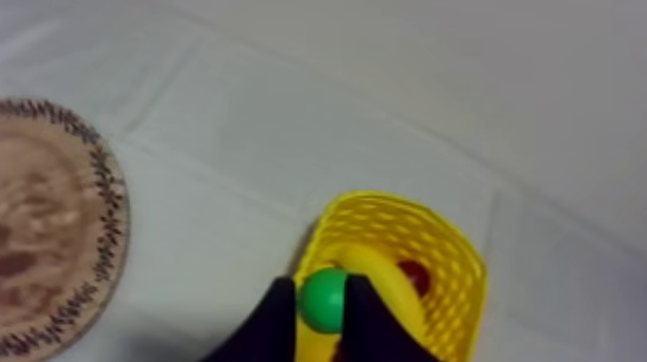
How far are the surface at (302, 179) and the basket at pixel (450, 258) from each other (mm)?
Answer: Close to 186 mm.
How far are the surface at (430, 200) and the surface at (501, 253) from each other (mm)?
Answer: Close to 116 mm.
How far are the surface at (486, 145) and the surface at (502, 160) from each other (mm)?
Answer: Close to 32 mm.
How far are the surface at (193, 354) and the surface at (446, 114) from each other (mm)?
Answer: Close to 411 mm.
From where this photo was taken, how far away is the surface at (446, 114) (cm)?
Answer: 57.4 cm, roughly.
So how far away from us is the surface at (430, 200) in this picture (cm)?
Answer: 55.8 cm or so.
